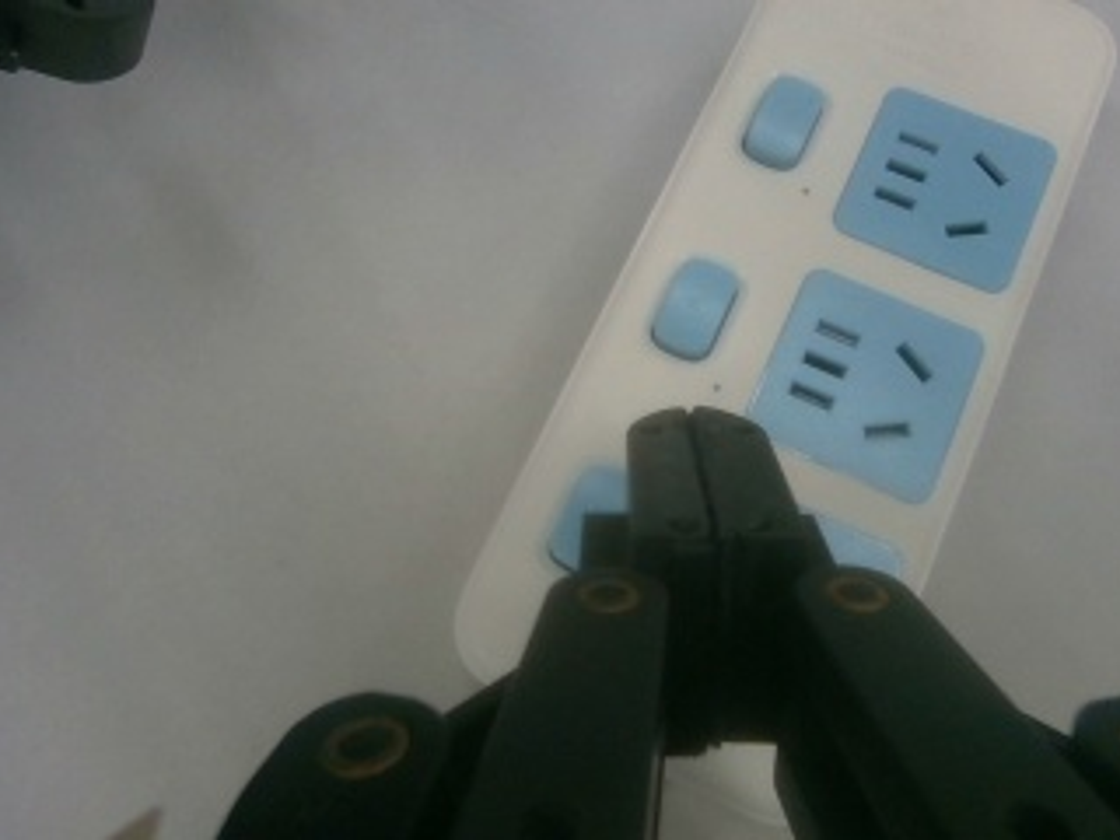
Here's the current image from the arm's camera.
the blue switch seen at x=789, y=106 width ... 1.1 cm
